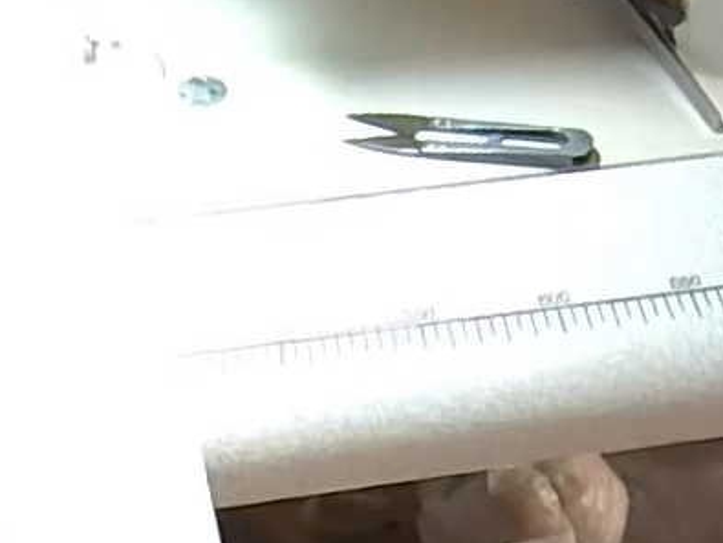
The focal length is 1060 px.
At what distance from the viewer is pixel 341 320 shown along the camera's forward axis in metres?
0.381

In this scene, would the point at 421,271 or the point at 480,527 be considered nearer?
the point at 421,271

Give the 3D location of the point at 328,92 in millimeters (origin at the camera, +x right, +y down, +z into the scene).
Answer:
(-14, -78, 461)

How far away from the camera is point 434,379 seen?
0.368m

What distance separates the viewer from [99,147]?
0.425 metres

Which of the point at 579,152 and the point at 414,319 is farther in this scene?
the point at 579,152

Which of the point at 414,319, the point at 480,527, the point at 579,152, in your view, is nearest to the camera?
the point at 414,319

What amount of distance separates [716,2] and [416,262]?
168 mm

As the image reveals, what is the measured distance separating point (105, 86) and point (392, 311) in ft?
0.544

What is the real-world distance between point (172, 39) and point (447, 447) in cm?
22.9

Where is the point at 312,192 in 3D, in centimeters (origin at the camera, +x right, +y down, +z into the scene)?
(-2.0, -3.1, 42.4)

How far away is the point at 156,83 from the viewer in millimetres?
461

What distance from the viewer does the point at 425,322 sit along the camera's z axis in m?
0.380

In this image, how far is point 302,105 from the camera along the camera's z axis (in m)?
0.456

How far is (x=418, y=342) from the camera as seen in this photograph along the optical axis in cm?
37.5

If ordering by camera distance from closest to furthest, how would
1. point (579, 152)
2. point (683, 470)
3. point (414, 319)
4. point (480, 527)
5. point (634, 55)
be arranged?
1. point (414, 319)
2. point (579, 152)
3. point (634, 55)
4. point (480, 527)
5. point (683, 470)

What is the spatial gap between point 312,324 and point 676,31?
0.207m

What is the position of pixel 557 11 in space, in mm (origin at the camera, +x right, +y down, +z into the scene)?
(91, -121, 486)

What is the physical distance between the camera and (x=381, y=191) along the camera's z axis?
424mm

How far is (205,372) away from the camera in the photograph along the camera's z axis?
14.48 inches

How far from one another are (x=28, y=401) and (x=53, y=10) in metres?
0.172

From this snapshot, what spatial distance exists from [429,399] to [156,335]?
0.319ft
